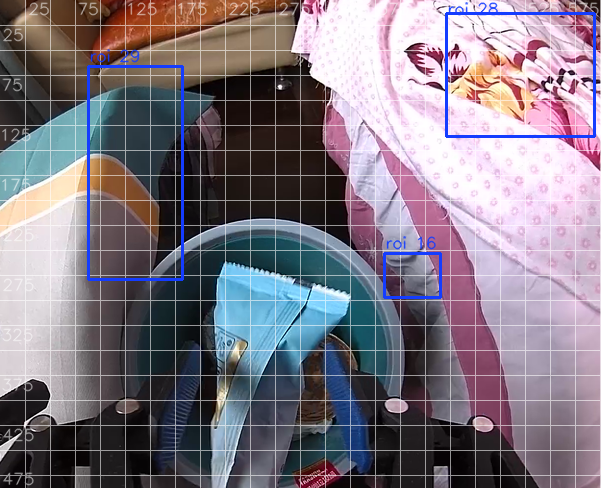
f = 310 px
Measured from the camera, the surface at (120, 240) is 24.1 centimetres away.
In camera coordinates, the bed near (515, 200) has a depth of 15.8 centimetres.
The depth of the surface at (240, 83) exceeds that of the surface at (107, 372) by 91.0 centimetres.
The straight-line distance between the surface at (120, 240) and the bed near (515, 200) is 31.1 centimetres.
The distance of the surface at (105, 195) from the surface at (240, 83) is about 103.6 centimetres.
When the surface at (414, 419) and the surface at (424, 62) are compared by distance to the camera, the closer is the surface at (414, 419).
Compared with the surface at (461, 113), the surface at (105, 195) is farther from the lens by 6.1 centimetres.
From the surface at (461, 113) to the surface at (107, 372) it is 31.2 centimetres.
